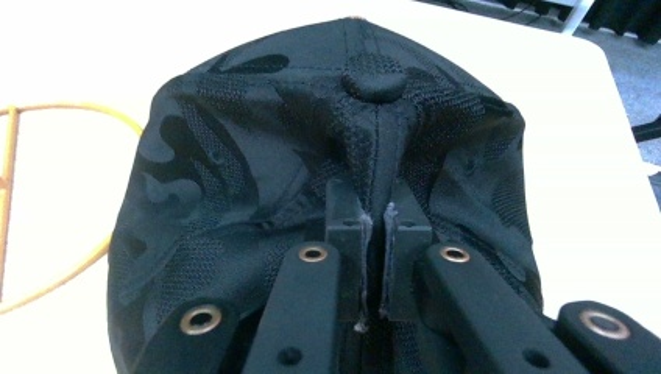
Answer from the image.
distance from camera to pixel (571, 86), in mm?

Pixel (571, 86) sits about 316 millimeters away.

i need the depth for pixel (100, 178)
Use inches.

8.3 inches or so.

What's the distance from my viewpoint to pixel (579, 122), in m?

About 0.282 meters from the camera.

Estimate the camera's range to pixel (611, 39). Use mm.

Looks like 1698 millimeters.

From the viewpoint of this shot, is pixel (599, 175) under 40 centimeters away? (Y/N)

Y.

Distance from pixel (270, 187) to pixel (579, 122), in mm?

Close to 292 millimeters.

